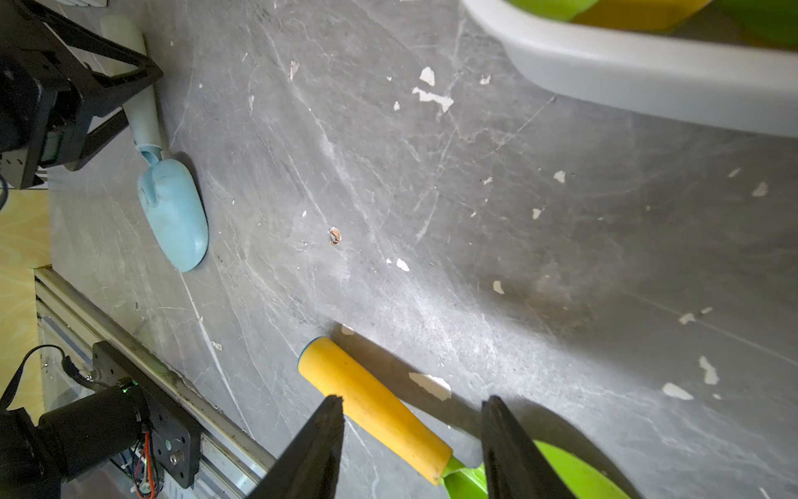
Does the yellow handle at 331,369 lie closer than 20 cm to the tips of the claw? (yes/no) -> Yes.
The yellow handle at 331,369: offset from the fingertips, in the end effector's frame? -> Left by 4.5 cm, down by 4.4 cm, forward by 5.5 cm.
